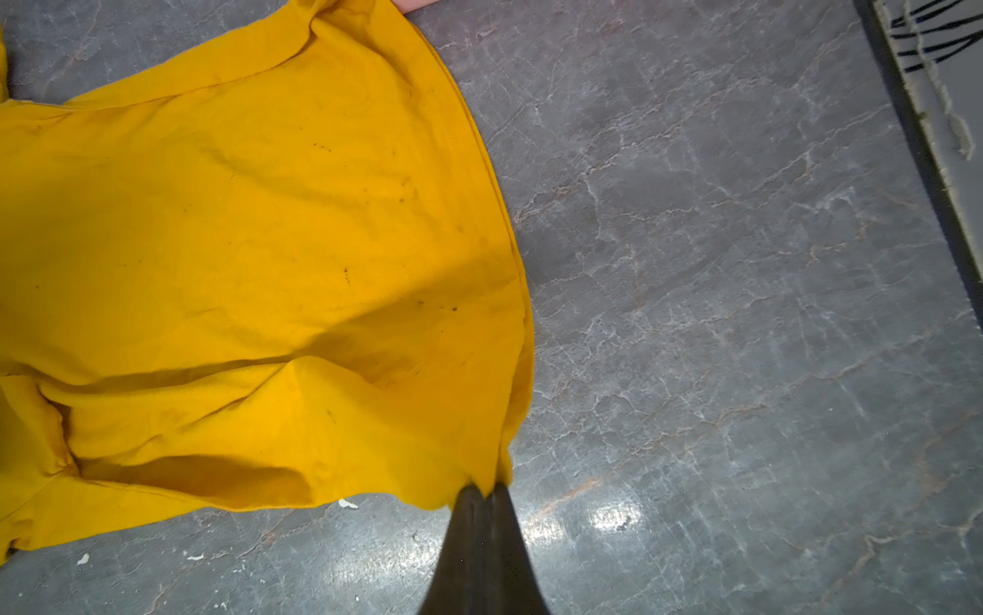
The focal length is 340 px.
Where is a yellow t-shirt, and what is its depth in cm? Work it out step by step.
Pixel: (268, 316)
Opposite edges: (225, 35), (273, 506)
Size in pixels = sqrt((273 - 225)^2 + (506 - 35)^2) = 473 px
Real size: about 33.5 cm
Distance = focal length * real size / size in pixels = 340 * 33.5 / 473 = 24.1 cm
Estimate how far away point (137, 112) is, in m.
0.282
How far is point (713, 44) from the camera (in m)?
0.236
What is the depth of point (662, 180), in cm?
23.3
